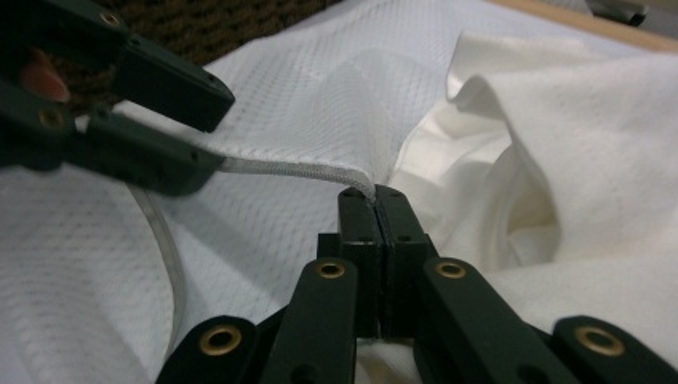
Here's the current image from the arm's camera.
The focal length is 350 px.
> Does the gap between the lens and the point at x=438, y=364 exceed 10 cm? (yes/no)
no
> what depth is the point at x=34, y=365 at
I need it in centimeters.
roughly 10.5 cm
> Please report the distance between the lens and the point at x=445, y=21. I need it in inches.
roughly 12.2 in
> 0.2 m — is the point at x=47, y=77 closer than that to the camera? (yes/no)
yes
